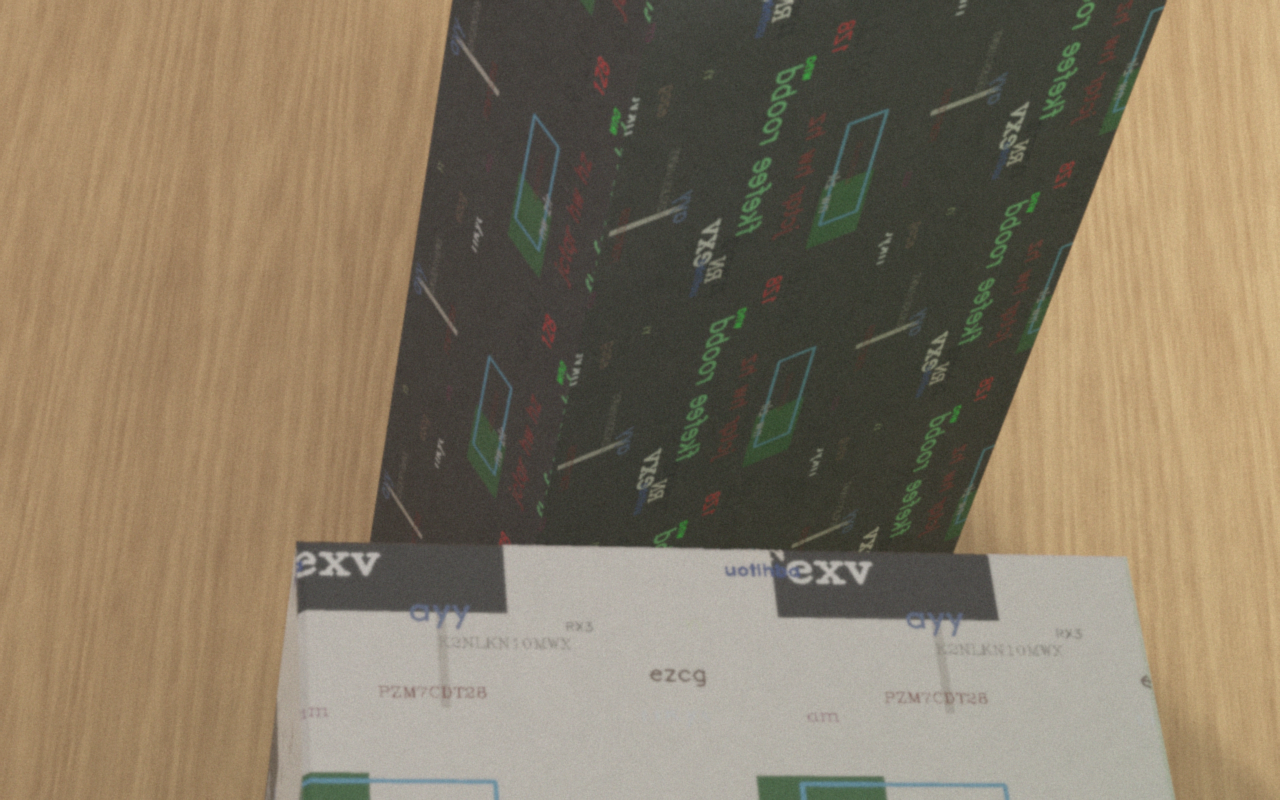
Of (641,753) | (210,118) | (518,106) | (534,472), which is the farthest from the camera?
(210,118)

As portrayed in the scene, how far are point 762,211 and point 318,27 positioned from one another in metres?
0.21

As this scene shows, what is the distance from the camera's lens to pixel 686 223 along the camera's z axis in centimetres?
44.1

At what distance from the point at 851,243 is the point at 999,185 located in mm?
25

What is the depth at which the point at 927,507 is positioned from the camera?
54.9 cm

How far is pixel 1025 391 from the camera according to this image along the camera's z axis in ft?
2.00

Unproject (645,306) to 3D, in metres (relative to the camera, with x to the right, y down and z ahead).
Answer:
(0.001, -0.012, 0.451)

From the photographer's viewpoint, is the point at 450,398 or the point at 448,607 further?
the point at 450,398

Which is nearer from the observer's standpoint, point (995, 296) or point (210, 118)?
point (995, 296)

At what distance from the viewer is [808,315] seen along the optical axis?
1.568 ft

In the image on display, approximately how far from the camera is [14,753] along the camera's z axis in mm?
534

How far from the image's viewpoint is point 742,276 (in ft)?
1.51

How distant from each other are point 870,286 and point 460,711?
0.15 m

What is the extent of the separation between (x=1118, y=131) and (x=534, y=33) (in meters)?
0.24

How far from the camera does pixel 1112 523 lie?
1.947ft

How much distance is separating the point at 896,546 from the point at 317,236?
4.83 inches

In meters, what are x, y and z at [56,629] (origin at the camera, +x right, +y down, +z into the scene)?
(-0.093, 0.037, 0.549)

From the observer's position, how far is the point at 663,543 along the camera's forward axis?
0.51 m

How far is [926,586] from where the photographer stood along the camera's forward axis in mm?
371

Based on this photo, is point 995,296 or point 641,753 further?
point 995,296

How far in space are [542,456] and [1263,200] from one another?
0.22 metres

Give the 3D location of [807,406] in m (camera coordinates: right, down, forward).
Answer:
(0.024, 0.001, 0.499)

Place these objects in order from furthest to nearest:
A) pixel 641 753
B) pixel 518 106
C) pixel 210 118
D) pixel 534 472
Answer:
pixel 210 118
pixel 534 472
pixel 518 106
pixel 641 753
